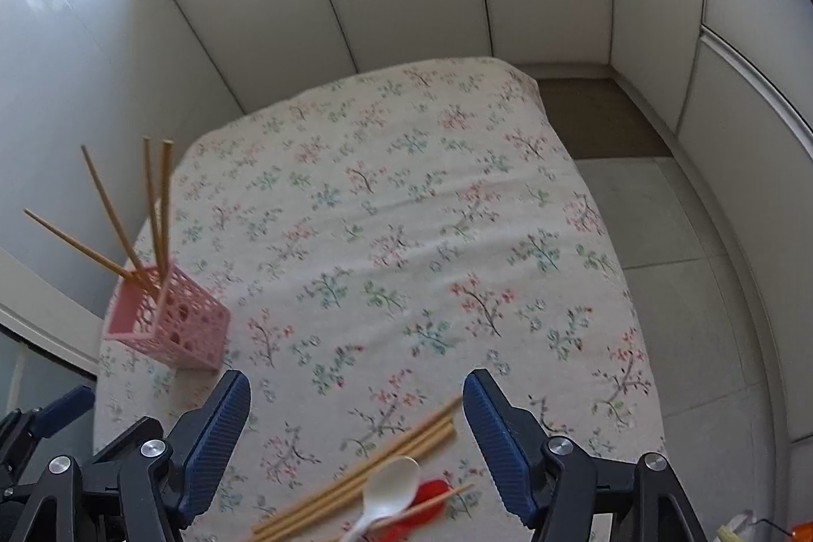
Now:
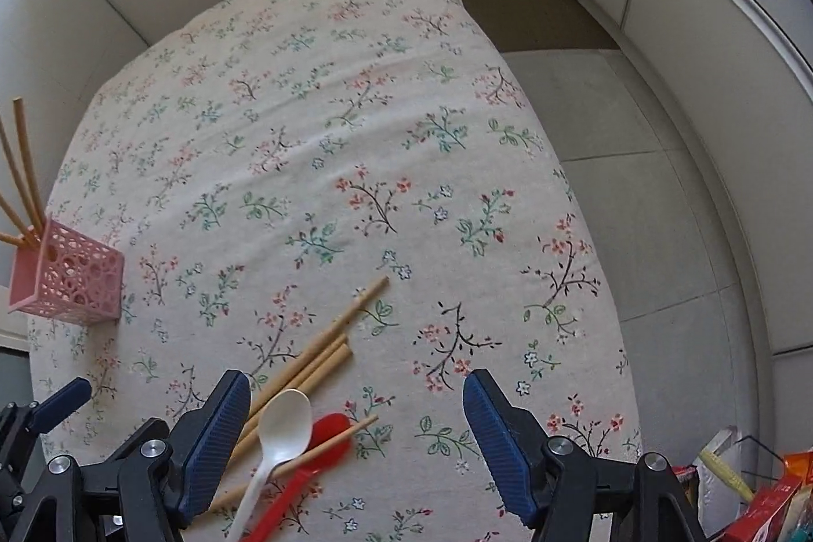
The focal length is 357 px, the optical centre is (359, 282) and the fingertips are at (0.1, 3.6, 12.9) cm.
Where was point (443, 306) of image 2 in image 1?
[532, 399]
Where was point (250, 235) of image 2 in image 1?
[370, 321]
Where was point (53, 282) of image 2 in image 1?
[166, 324]
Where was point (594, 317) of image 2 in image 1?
[644, 412]
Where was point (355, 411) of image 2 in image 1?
[451, 479]
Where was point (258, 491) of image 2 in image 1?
out of view
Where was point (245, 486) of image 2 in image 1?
[336, 537]
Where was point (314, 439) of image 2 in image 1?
[414, 500]
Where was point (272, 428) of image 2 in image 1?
[377, 489]
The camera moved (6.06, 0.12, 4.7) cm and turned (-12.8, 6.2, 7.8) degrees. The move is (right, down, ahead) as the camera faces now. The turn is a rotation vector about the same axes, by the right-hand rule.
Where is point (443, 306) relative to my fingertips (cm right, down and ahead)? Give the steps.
Match in image 1: (532, 399)
Lens distortion: too large to triangulate
Depth by eye ≈ 22.0 cm
Right of the camera = (x - centre x) × depth / focal length = (443 - 359) × 22.0 / 357 = 5.2 cm
Down from the camera = (y - centre y) × depth / focal length = (306 - 282) × 22.0 / 357 = 1.5 cm
Offset = (right, down, depth) - fingertips = (5.2, 1.5, 22.0) - (0.1, 3.6, 12.9) = (5.1, -2.1, 9.1) cm
Is that point where the fingertips would close? no
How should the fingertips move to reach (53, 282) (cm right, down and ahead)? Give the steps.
Match in image 1: (166, 324)
Lens distortion: too large to triangulate
Depth by eye ≈ 21.2 cm
Right of the camera ≈ -25.1 cm
Down from the camera ≈ 0.0 cm
Offset = (right, down, depth) - fingertips = (-25.1, 0.0, 21.2) - (0.1, 3.6, 12.9) = (-25.2, -3.6, 8.3) cm
Is that point where the fingertips would close? no
